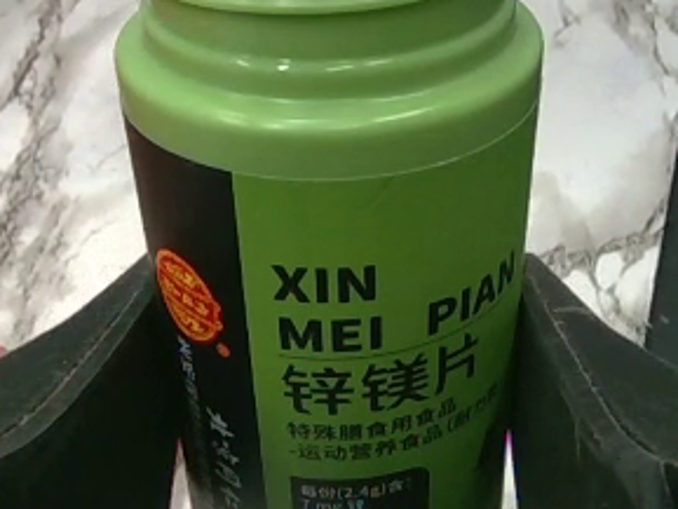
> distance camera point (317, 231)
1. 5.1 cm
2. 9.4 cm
2
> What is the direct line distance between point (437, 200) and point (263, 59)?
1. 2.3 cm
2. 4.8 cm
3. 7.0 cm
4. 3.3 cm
1
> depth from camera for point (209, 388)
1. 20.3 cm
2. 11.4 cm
2
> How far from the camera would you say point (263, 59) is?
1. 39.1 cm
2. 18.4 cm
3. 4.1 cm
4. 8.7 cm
4
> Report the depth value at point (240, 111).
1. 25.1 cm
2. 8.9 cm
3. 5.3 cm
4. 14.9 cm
2
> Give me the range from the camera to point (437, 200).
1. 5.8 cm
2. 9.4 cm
2
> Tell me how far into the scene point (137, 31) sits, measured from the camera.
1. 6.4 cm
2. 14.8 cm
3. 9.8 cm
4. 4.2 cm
3
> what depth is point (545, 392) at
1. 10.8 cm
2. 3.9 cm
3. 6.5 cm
1
